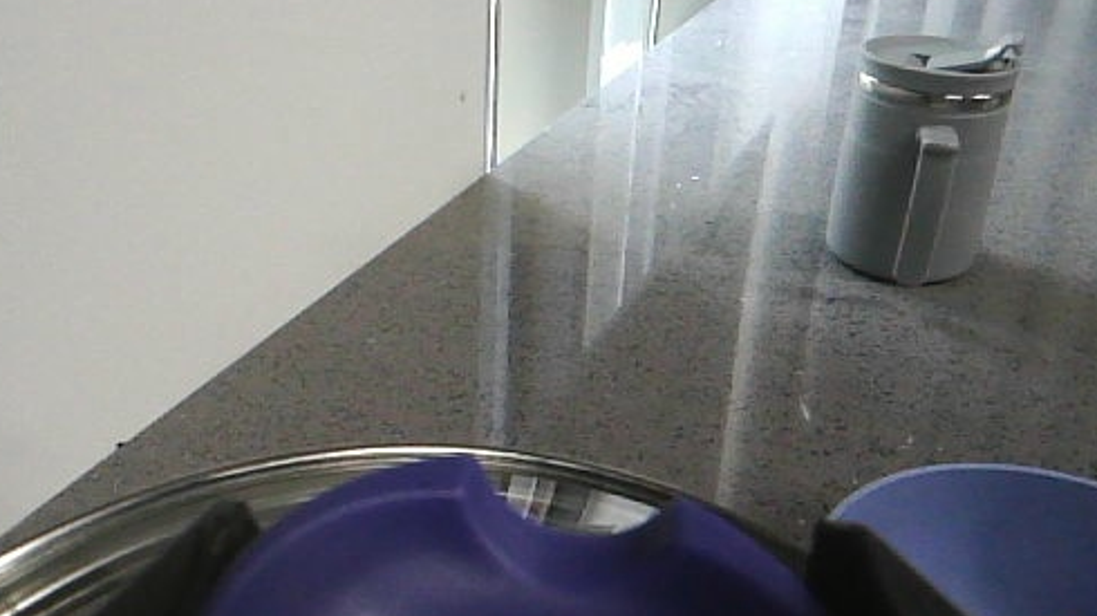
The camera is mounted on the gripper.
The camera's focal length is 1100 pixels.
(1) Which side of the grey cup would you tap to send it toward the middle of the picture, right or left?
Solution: right
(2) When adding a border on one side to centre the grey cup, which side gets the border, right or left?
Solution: right
